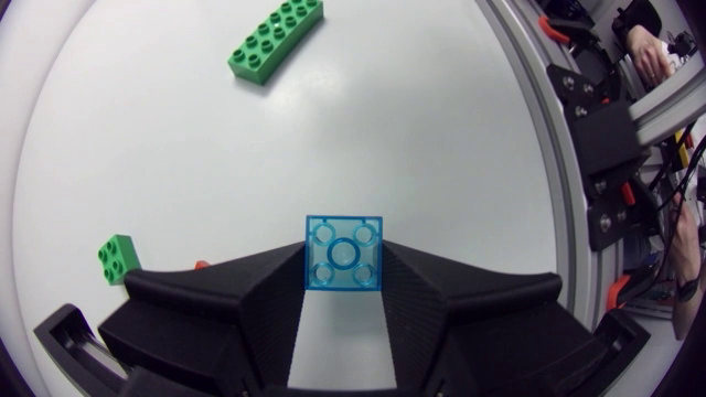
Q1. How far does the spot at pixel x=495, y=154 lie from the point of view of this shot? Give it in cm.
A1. 16.5cm

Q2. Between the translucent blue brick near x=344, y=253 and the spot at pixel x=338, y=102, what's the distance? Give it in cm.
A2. 11.4cm

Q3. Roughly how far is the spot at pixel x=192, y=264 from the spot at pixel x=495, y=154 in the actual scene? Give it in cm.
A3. 23.5cm

